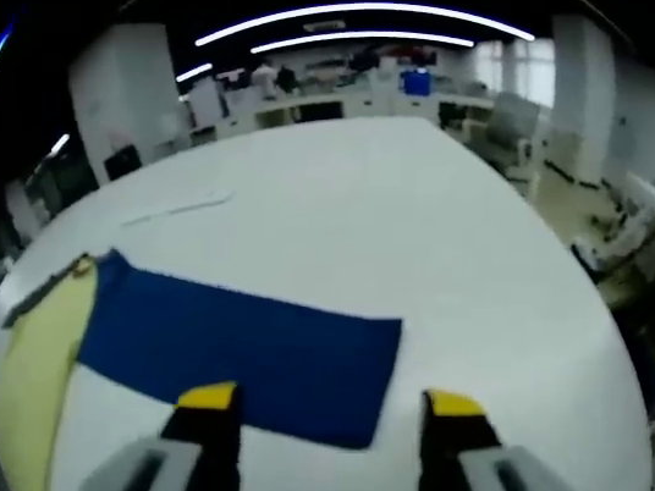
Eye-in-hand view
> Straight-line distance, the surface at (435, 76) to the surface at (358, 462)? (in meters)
about 3.921 m
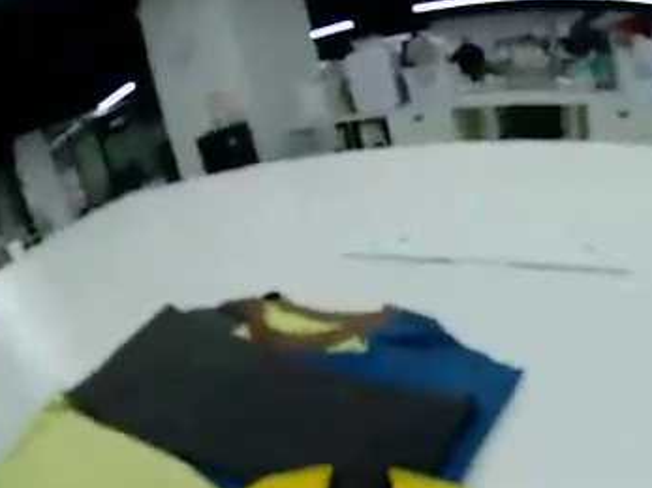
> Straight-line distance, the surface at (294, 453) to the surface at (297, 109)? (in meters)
about 3.068 m
